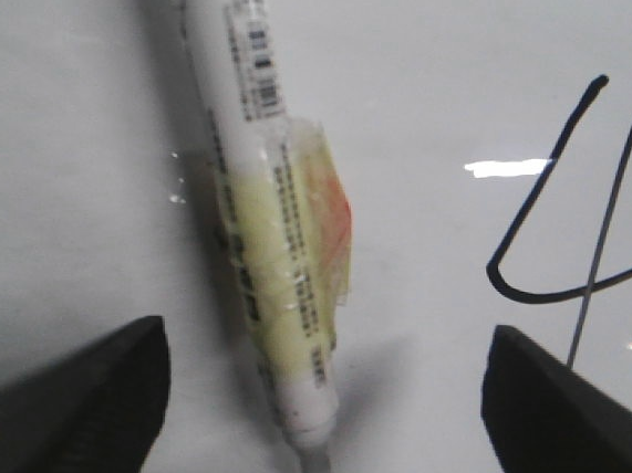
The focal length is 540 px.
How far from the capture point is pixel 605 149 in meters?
0.169

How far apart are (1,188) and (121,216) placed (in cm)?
2.3

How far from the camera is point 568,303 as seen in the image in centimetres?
18.3

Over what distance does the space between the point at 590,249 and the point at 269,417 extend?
11.5cm

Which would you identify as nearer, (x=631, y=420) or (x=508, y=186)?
(x=631, y=420)

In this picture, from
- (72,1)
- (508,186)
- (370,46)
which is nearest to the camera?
(72,1)

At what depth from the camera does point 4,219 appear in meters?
0.114

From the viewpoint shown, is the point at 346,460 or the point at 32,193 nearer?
the point at 32,193

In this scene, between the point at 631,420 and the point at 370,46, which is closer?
the point at 631,420

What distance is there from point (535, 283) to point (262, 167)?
0.363ft

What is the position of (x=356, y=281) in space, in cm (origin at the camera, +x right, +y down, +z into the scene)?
(1.1, 1.2, 14.9)

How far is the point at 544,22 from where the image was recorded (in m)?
0.146

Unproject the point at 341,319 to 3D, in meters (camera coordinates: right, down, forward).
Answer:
(0.007, 0.023, 0.151)

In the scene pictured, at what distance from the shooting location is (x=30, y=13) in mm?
104

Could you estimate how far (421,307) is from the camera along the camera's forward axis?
16.0 cm

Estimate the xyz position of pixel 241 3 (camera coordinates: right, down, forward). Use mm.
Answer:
(-13, -40, 93)

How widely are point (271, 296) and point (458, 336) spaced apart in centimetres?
7.9

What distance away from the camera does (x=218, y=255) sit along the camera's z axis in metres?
0.132

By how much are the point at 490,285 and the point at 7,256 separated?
129mm

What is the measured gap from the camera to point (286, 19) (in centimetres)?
12.1

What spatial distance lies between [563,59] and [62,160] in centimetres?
13.3

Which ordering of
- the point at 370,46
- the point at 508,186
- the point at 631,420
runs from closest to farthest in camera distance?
the point at 631,420, the point at 370,46, the point at 508,186

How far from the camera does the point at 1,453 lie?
0.067 meters
